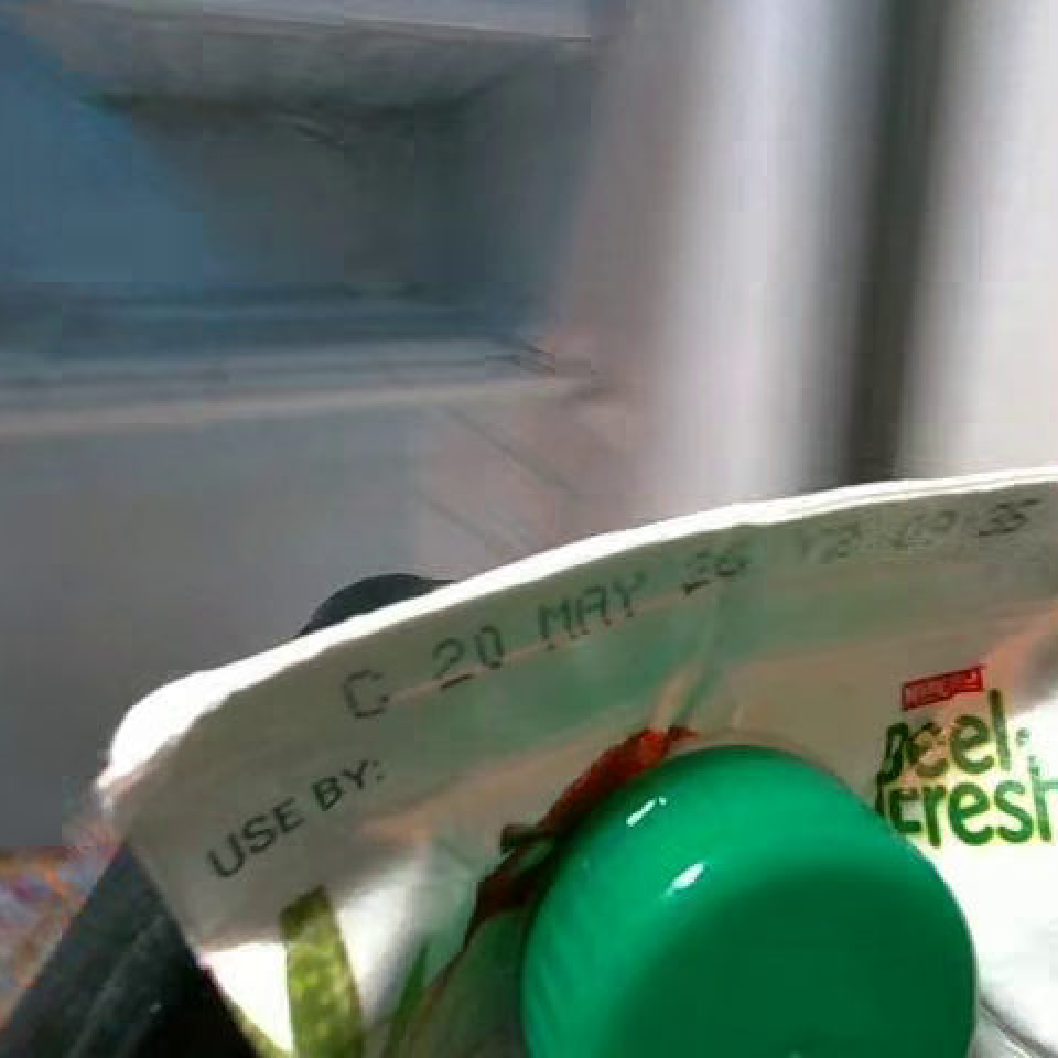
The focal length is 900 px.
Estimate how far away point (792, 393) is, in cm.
21.9
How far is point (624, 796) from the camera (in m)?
0.06
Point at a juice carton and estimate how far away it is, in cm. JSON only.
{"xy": [691, 730], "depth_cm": 6.5}
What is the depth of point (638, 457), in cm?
30.2
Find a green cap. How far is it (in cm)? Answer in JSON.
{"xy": [750, 915], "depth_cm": 5.7}
